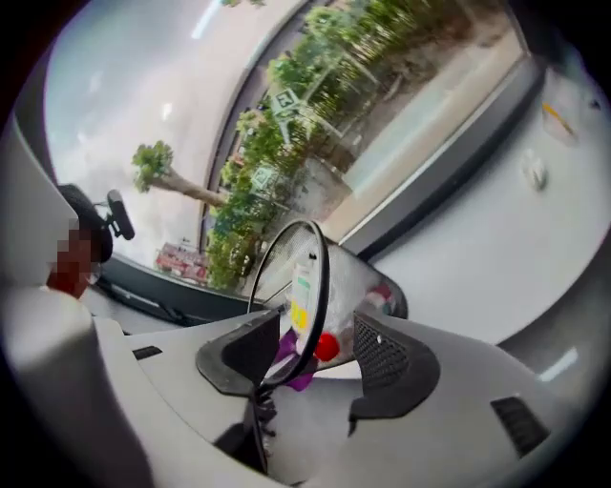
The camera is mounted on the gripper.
### Is the spot at (x=429, y=257) more in the foreground than the spot at (x=372, y=205)? Answer in JSON.
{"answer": true}

### Is the spot at (x=391, y=231) more in the foreground than the spot at (x=218, y=313)? Answer in JSON.
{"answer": true}

### Is the spot at (x=199, y=310) more in the foreground than the spot at (x=402, y=238)? Answer in JSON.
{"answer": false}

### What's the camera depth reading for the spot at (x=380, y=218) (metres)? Answer in JSON.
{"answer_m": 0.346}

### distance from the spot at (x=429, y=257) to the spot at (x=199, y=310) (metres)? Answer in JSON.
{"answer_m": 0.869}

### What's the straight distance from the spot at (x=218, y=313) over to the spot at (x=402, y=238) (metres)? Answer in JSON.
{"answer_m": 0.800}

